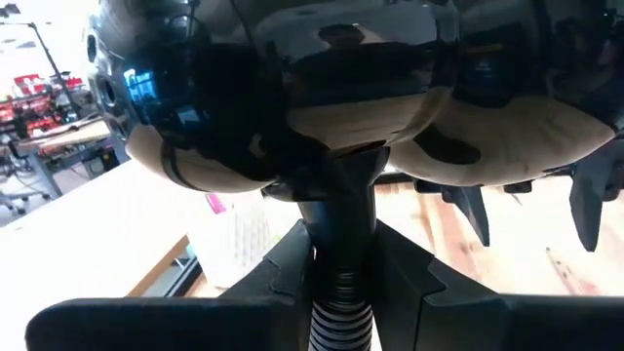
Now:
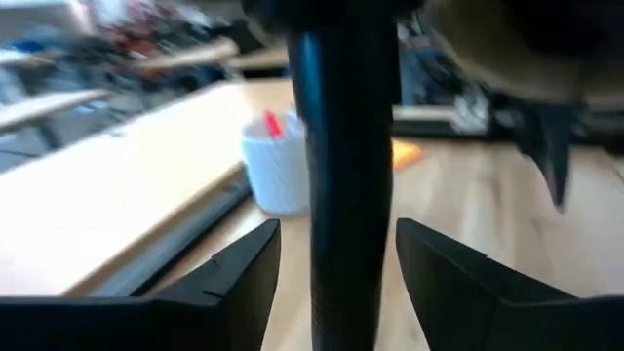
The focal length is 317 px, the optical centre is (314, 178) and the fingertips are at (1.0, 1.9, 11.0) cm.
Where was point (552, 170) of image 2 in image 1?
[475, 219]
